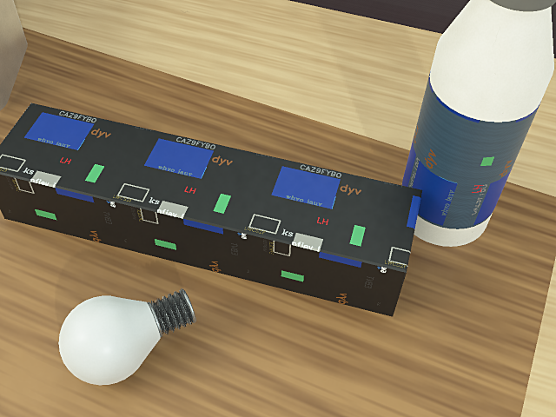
camera to the bulb located at (118, 334) distance pls
Roughly is fine. Don't use digits. twenty-eight centimetres
How far does point (231, 299) lie from the point of view of this shot? Roughly is fine. Don't use digits. thirty-three centimetres
What distance is there between the box located at (210, 206) and the bulb located at (118, 334)? Roughly is fine. Don't use digits. seven centimetres
how far apart point (85, 175) and point (231, 299)
Roughly is fine. Don't use digits. nine centimetres
depth of the box located at (210, 206)
Roughly is fine. Don't use digits. thirty-one centimetres
Can you tell how much farther the camera is from point (552, 178) than from point (85, 175)? Roughly is fine. Don't use digits. six centimetres
Could you estimate how far point (397, 229) is from the camera? Roughly is fine. Don't use digits. thirty-one centimetres
Distance of point (87, 380) from the lens? Roughly is fine. Don't use digits. twenty-eight centimetres
